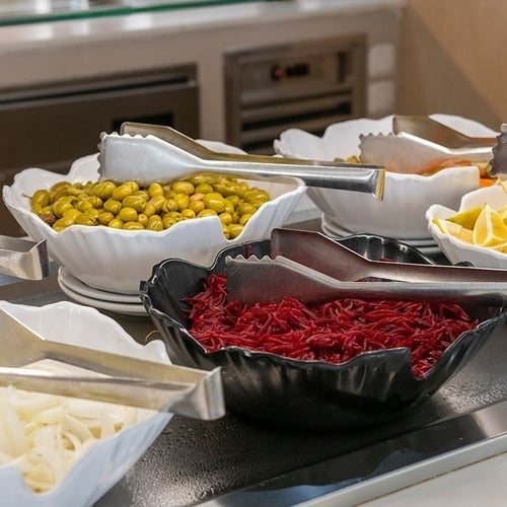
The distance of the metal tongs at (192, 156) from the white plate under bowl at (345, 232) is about 0.2 m.
